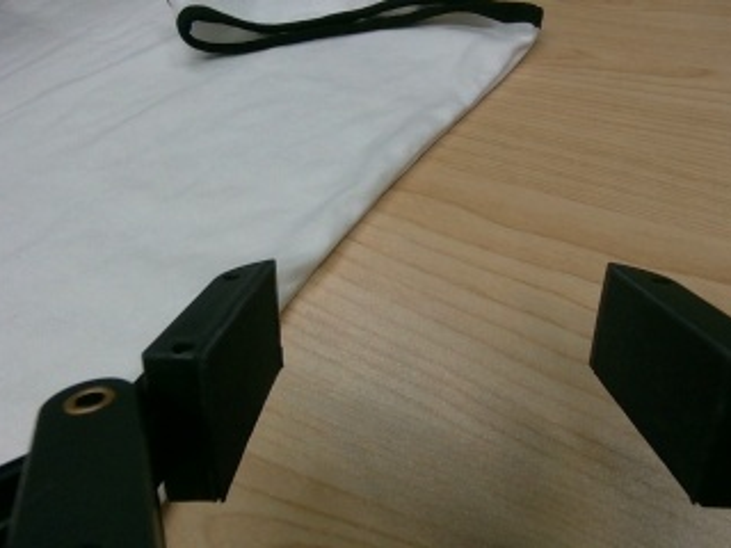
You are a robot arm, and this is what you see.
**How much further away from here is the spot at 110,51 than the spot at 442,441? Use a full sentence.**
Compared with the spot at 442,441, the spot at 110,51 is farther from the lens by 151mm.

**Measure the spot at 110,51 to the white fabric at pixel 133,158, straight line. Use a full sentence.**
The spot at 110,51 and the white fabric at pixel 133,158 are 105mm apart.

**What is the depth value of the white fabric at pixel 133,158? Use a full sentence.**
The distance between the camera and the white fabric at pixel 133,158 comes out to 201mm.

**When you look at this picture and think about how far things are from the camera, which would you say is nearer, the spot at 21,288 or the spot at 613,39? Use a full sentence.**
In the comparison between the spot at 21,288 and the spot at 613,39, the closer to the camera is the spot at 21,288.

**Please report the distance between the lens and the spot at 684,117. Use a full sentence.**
The depth of the spot at 684,117 is 178mm.

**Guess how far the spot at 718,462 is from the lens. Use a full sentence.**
The spot at 718,462 lies at roughly 66mm from the camera.

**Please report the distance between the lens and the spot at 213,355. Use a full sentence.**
Looking through the camera, the spot at 213,355 is about 69mm away.

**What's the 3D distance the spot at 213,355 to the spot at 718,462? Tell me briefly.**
Straight-line distance, the spot at 213,355 to the spot at 718,462: 71mm.

